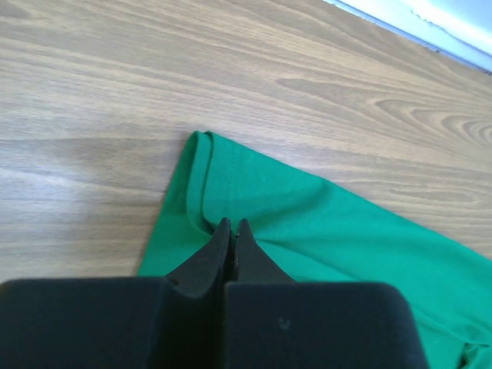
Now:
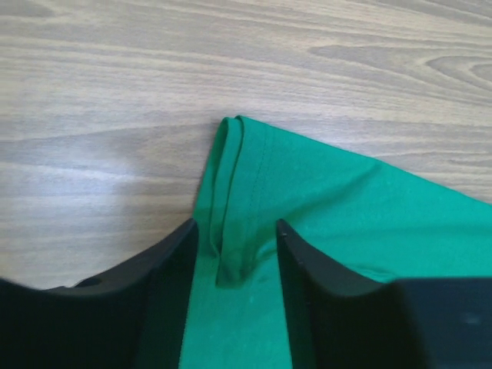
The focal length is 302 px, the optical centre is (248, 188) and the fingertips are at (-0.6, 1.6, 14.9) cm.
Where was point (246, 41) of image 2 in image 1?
[220, 66]
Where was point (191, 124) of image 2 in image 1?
[162, 139]
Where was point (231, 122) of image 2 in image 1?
[201, 136]
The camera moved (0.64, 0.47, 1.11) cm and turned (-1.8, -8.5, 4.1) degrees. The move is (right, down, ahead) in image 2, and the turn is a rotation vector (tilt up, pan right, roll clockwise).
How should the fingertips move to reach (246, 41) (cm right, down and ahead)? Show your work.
In image 1: (220, 66)
Lens distortion: small
Corrected for the turn = (220, 66) rotated by (1.8, 8.5, -4.1) degrees = (256, 56)
Parallax in y = 56 - 41 = 15 px
Pixels from centre = 56 - 188 = -132 px
Depth = (focal length * move down - pixels from centre * move ahead) / parallax = (302 * 0.47 - (-132) * 1.11) / 15 = (141.94 - (-146.52)) / 15 = 288.46 / 15 = 19.2 cm
Right of the camera = (x - centre x) * depth / focal length = (246 - 248) * 19.2 / 302 = -0.1 cm
Down from the camera = (y - centre y) * depth / focal length = (41 - 188) * 19.2 / 302 = -9.3 cm
Offset = (right, down, depth) - fingertips = (-0.1, -9.3, 19.2) - (-0.6, 1.6, 14.9) = (0.5, -10.9, 4.3) cm
Between the fingers? no
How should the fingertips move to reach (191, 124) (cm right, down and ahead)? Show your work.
In image 1: (162, 139)
Lens distortion: small
Corrected for the turn = (162, 139) rotated by (1.8, 8.5, -4.1) degrees = (205, 135)
Parallax in x = 205 - 191 = 14 px
Pixels from centre = 205 - 248 = -43 px
Depth = (focal length * move right - pixels from centre * move ahead) / parallax = (302 * 0.64 - (-43) * 1.11) / 14 = (193.28 - (-47.73)) / 14 = 241.01 / 14 = 17.2 cm
Right of the camera = (x - centre x) * depth / focal length = (191 - 248) * 17.2 / 302 = -3.2 cm
Down from the camera = (y - centre y) * depth / focal length = (124 - 188) * 17.2 / 302 = -3.6 cm
Offset = (right, down, depth) - fingertips = (-3.2, -3.6, 17.2) - (-0.6, 1.6, 14.9) = (-2.6, -5.2, 2.3) cm
Between the fingers? no
